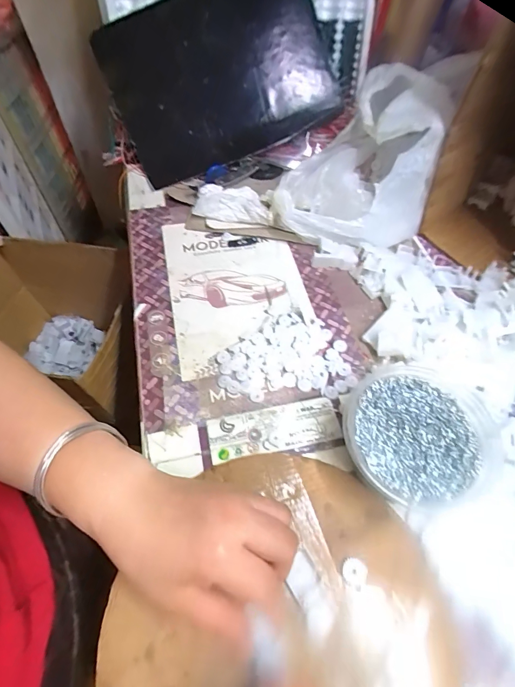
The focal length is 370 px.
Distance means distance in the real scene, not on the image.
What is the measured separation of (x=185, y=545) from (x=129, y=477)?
0.060 meters

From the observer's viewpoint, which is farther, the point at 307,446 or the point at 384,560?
the point at 307,446

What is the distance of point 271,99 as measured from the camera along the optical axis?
48.8 centimetres

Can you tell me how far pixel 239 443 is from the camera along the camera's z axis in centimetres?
31.0

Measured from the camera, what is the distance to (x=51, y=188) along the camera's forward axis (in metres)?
1.107

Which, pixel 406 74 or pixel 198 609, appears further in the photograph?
pixel 406 74

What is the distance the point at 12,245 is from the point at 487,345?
67.1 cm

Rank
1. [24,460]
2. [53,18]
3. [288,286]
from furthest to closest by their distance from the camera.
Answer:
[53,18]
[288,286]
[24,460]

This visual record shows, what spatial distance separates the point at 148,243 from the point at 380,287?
26.9 centimetres

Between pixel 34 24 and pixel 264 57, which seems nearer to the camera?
pixel 264 57

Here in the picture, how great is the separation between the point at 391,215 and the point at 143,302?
28.3 centimetres

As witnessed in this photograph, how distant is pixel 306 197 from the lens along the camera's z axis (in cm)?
41.0

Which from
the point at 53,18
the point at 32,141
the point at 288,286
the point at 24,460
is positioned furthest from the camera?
the point at 32,141

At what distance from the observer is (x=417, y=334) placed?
0.356 meters

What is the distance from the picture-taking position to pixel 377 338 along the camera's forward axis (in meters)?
0.358

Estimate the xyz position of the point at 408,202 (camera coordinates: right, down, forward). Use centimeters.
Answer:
(16.0, -15.0, 39.1)

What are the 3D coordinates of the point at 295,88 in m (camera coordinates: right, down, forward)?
(0.051, -0.338, 0.489)

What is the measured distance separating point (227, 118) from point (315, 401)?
403 millimetres

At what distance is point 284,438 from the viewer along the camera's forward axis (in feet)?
1.032

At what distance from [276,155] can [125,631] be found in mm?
523

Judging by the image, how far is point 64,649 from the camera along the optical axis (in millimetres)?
289

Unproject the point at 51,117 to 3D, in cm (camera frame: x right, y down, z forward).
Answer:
(-56.4, -61.8, 100.4)

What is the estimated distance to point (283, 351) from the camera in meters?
0.354
